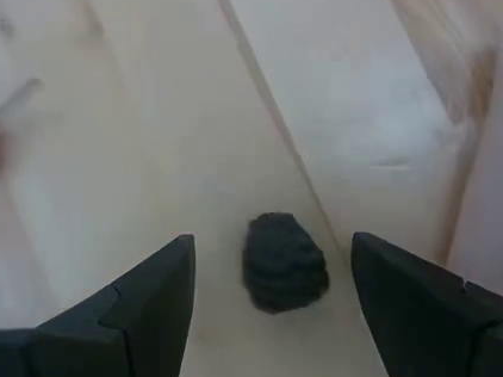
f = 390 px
The small dark knobbly berry and the stem: which of them is farther from the lens?
the stem
